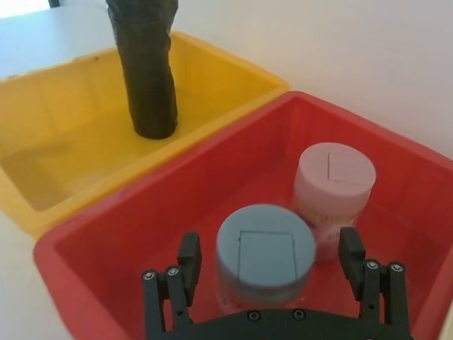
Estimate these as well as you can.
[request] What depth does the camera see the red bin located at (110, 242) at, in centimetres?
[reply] 20.5 cm.
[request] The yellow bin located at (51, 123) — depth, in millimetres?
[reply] 329 mm.
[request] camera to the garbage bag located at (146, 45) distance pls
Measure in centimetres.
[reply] 27.8 cm.
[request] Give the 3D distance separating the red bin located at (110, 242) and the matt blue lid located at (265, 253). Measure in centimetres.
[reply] 10.4 cm.
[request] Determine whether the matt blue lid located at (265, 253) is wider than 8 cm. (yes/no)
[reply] No.
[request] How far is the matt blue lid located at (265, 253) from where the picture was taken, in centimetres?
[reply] 16.2 cm.
